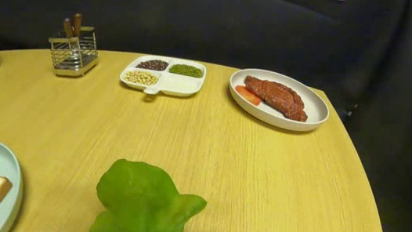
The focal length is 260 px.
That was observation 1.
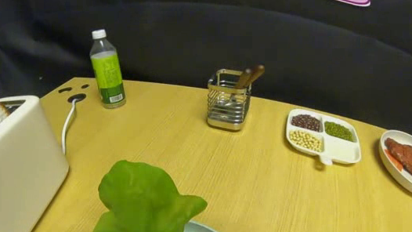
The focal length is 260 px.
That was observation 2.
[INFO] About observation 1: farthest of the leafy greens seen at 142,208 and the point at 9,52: point at 9,52
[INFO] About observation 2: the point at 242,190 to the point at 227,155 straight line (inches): 3.5
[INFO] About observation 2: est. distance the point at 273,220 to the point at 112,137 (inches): 13.3
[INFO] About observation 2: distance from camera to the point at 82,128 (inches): 19.5
